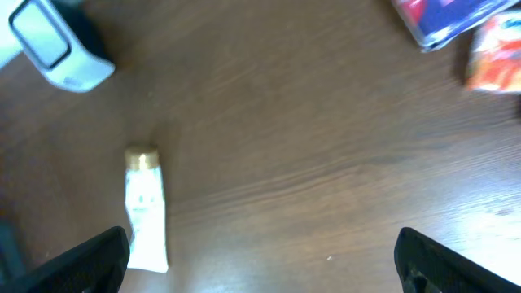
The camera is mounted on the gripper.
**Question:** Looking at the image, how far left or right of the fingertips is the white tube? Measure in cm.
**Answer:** Left by 18.1 centimeters.

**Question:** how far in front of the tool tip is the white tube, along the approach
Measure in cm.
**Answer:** 27.3 centimeters.

